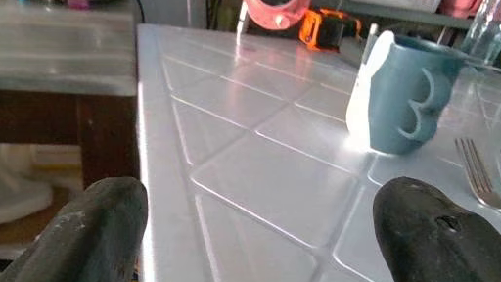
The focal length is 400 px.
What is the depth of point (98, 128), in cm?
46.8
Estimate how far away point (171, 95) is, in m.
0.410
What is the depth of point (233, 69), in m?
0.528
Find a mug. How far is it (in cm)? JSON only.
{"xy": [406, 74], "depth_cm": 30.3}
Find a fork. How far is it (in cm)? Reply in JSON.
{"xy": [480, 184], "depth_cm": 32.3}
